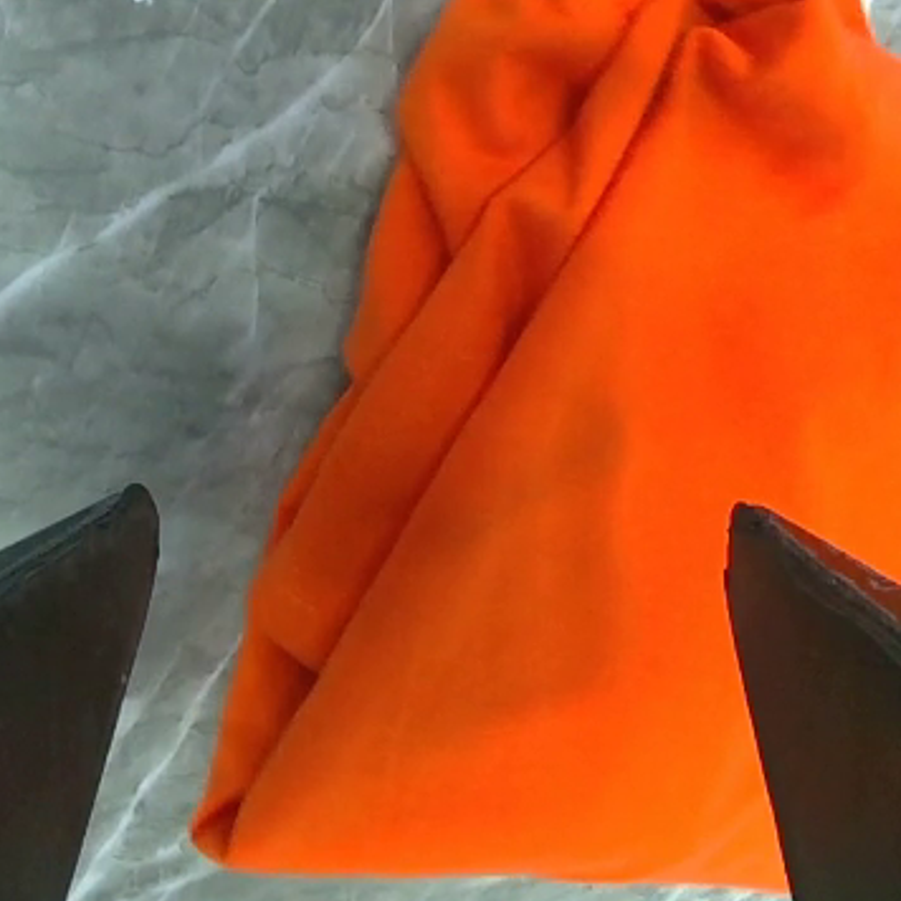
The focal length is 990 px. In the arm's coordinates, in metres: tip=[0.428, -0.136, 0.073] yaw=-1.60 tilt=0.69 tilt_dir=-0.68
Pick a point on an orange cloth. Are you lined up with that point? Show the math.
Orange cloth: pixel (702, 256)
Going straight down, the gripper lands at: (337, 417)
Gap right in the picture ≈ 0.072 m
Gap up in the picture ≈ 0.027 m
Picture right, in the arm's axes = (cos(yaw), sin(yaw)) = (cos(-1.60), sin(-1.60)) = (-0.029, -1.000)
Picture up, in the arm's axes = (-sin(yaw), cos(yaw)) = (1.000, -0.029)
Move = gap right × picture right + gap up × picture up = 0.072 × (-0.029, -1.000) + 0.027 × (1.000, -0.029) = (0.025, -0.073) m
Goal = tip + move = (0.428, -0.136) + (0.025, -0.073) = (0.453, -0.209) m
Distance to move = √(0.025² + (-0.073)²) = 0.077 m
Lined up (within 0.02 m)? 0.077 ≥ 0.02, so no
